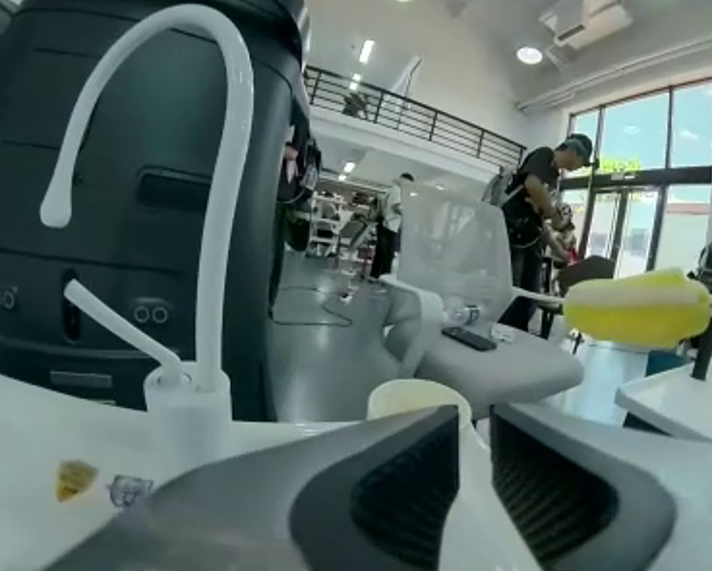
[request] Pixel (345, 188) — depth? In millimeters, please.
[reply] Roughly 5819 mm.
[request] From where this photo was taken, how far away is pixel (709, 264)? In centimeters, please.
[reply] Roughly 155.0 cm.
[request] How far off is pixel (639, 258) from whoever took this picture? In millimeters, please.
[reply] Roughly 3094 mm.
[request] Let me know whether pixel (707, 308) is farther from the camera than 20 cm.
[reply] No.
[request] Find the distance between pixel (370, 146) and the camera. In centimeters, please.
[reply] Roughly 522.8 cm.
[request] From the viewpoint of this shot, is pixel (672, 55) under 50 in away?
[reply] No.
